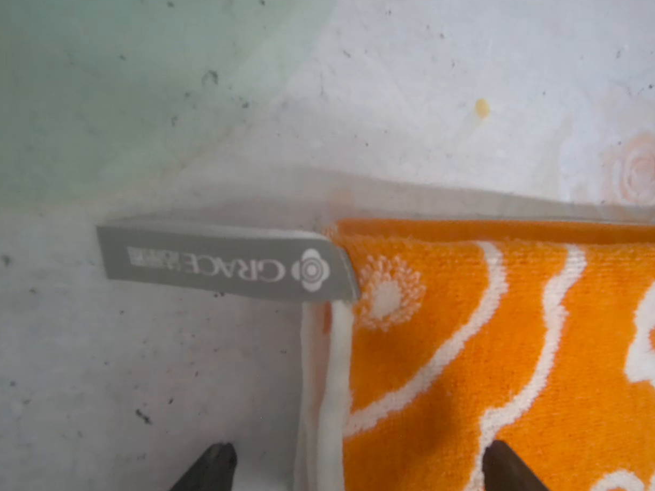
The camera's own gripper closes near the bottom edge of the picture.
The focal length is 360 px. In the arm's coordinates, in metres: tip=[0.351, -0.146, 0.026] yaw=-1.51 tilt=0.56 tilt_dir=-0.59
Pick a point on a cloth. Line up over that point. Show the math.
Cloth: pixel (545, 337)
Going straight down, the gripper lands at: (356, 468)
Gap right in the picture ≈ 0.060 m
Gap up in the picture ≈ 0.028 m
Picture right, in the arm's axes = (cos(yaw), sin(yaw)) = (cos(-1.51), sin(-1.51)) = (0.061, -0.998)
Picture up, in the arm's axes = (-sin(yaw), cos(yaw)) = (0.998, 0.061)
Move = gap right · picture right + gap up · picture up = 0.060 · (0.061, -0.998) + 0.028 · (0.998, 0.061) = (0.032, -0.058) m
Goal = tip + move = (0.351, -0.146) + (0.032, -0.058) = (0.383, -0.204) m
Length of the move = √(0.032² + (-0.058)²) = 0.066 m
Lined up to begin with (within 0.02 m)? 0.066 ≥ 0.02, so no
